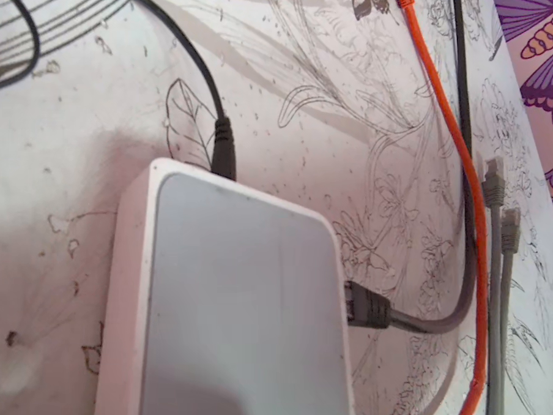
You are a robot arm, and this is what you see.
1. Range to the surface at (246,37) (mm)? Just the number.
185
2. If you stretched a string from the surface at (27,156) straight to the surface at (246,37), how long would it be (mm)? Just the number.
116
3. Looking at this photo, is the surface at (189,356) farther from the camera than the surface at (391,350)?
no
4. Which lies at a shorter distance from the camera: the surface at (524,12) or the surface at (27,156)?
surface at (27,156)
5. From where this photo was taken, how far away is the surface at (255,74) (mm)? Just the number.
184
